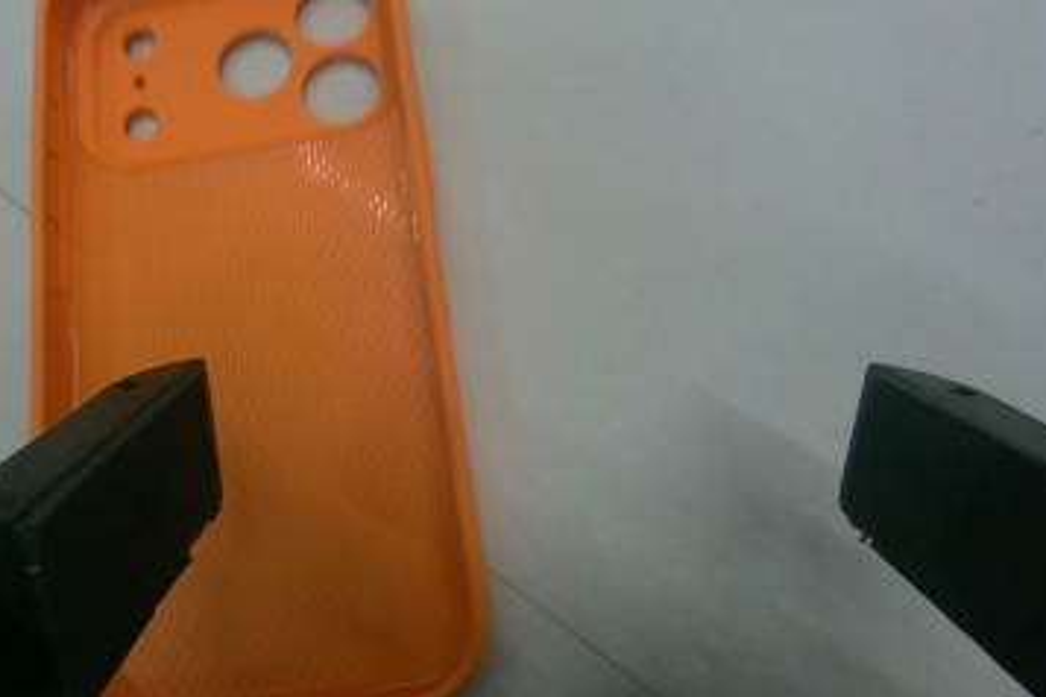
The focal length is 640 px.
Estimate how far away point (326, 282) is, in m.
0.125
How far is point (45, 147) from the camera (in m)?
0.132
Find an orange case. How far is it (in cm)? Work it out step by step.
Location: (238, 241)
Edge pixels: (33, 352), (449, 347)
Apparent size = sqrt((449 - 33)**2 + (352 - 347)**2) = 416 px
Real size ~ 8.0 cm
Depth = focal length * real size / apparent size = 640 * 8.0 / 416 = 12.3 cm
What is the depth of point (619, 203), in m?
0.126
